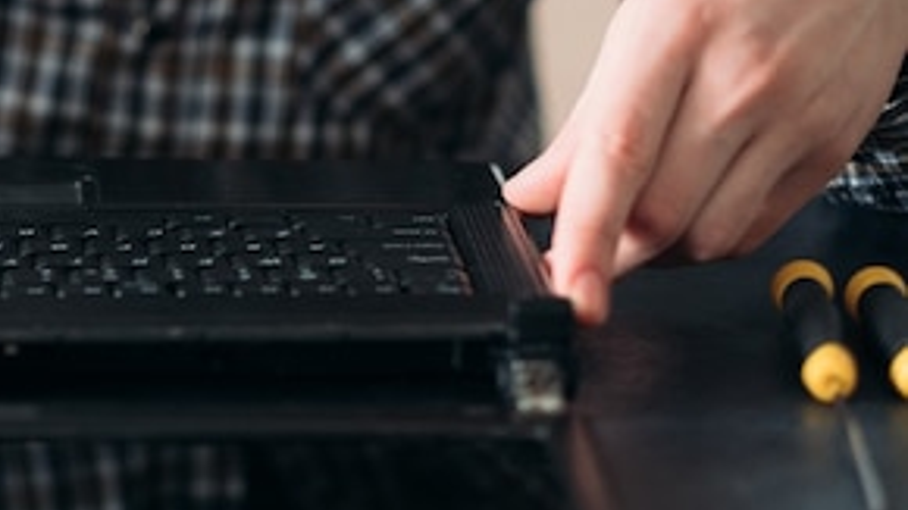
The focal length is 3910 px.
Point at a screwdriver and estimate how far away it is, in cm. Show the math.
Location: (815, 330)
Edge pixels: (793, 261), (837, 402)
Size in pixels = sqrt((837 - 793)**2 + (402 - 261)**2) = 148 px
Actual size ~ 4.4 cm
Distance from the camera = focal length * actual size / size in pixels = 3910 * 4.4 / 148 = 116.2 cm
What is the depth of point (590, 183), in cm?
115.8
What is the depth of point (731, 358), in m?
1.17
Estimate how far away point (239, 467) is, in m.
1.04
